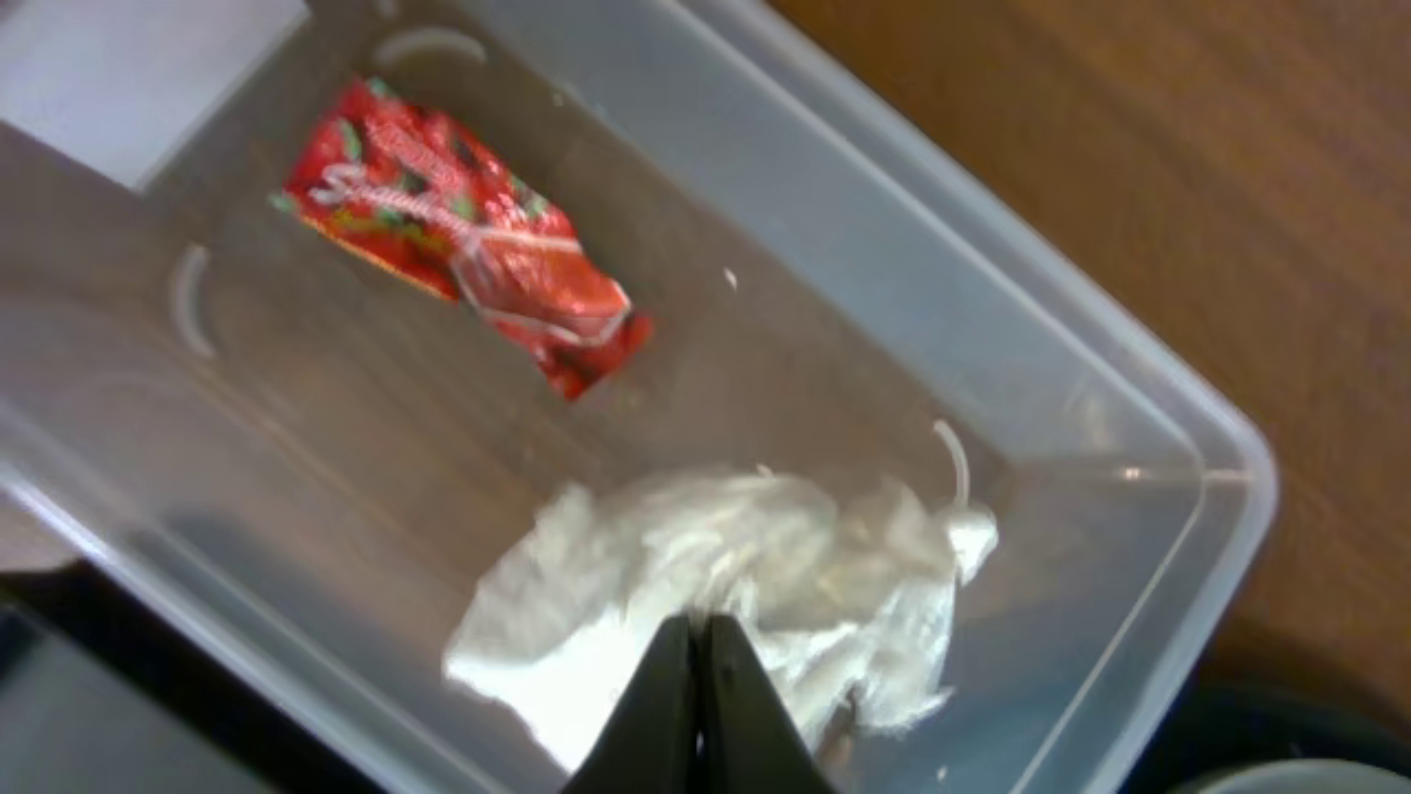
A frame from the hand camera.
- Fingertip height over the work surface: 6.4 in
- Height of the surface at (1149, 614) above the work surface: 3.7 in
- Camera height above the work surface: 10.3 in
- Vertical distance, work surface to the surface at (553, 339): 0.6 in
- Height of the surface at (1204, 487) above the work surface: 3.7 in
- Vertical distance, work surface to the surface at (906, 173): 3.7 in
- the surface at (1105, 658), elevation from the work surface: 3.5 in
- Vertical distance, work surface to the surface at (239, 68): 0.9 in
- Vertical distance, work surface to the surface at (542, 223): 0.7 in
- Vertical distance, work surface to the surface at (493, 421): 0.0 in
